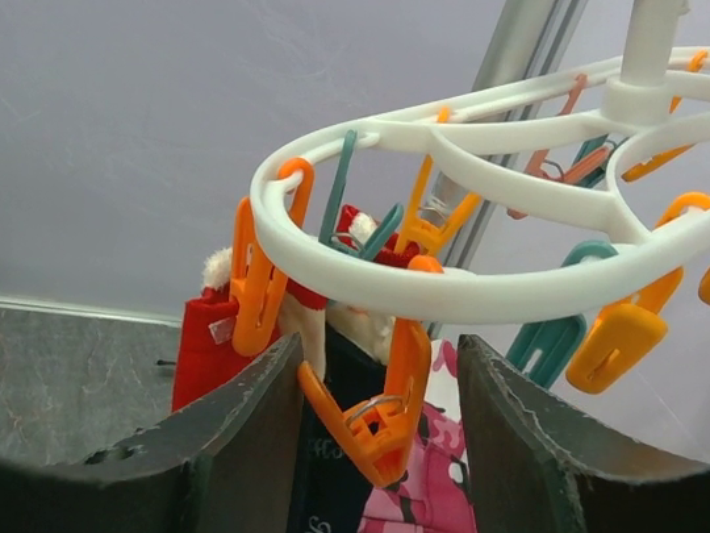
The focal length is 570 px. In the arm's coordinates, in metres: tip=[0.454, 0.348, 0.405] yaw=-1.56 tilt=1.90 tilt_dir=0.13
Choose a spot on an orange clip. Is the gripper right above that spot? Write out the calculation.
Orange clip: pixel (371, 449)
Spot straight below the gripper: below the image
Gap right in the image ≈ 0.008 m
Gap up in the image ≈ -0.007 m, ignoring height (the point only appears above the landing spot because of the viewpoint)
Image right, in the arm's axes = (cos(yaw), sin(yaw)) = (cos(-1.56), sin(-1.56)) = (0.011, -1.000)
Image up, in the arm's axes = (-sin(yaw), cos(yaw)) = (1.000, 0.011)
Move = gap right * image right + gap up * image up = 0.008 * (0.011, -1.000) + (-0.007) * (1.000, 0.011) = (-0.007, -0.008) m
Goal = tip + move = (0.454, 0.348) + (-0.007, -0.008) = (0.447, 0.340) m
Length of the move = sqrt((-0.007)^2 + (-0.008)^2) = 0.011 m
Lined up (within 0.02 m)? 0.011 < 0.02, so yes
